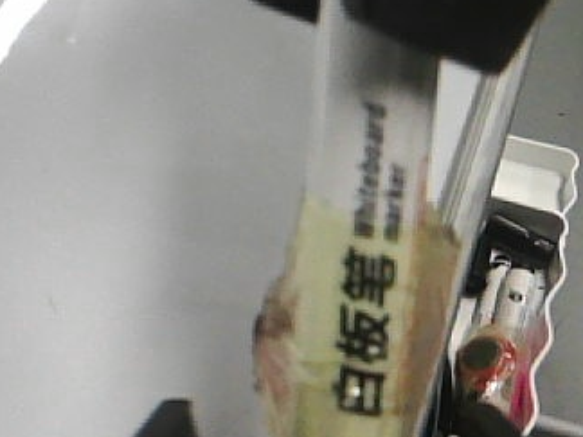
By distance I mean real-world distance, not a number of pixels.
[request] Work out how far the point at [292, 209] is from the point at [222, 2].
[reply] A straight line from the point at [292, 209] to the point at [222, 2] would be 5.6cm long.
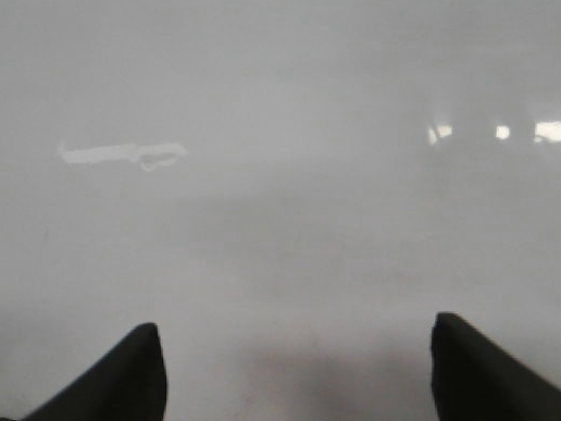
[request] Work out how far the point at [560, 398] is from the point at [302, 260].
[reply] A straight line from the point at [560, 398] to the point at [302, 260] would be 12.8cm long.
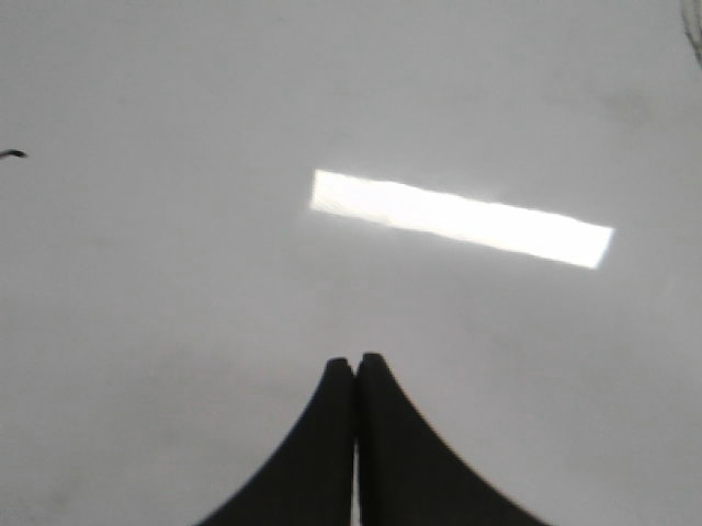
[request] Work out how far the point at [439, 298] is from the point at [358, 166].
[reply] A straight line from the point at [439, 298] to the point at [358, 166] would be 7.5cm long.
